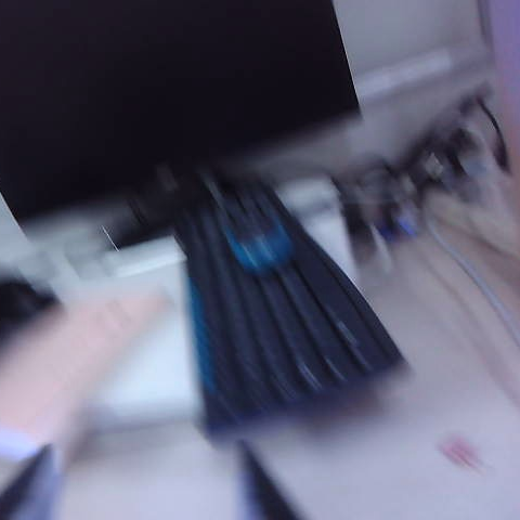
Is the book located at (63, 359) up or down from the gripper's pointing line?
Down.

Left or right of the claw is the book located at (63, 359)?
Left.

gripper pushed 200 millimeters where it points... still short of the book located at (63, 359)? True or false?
true

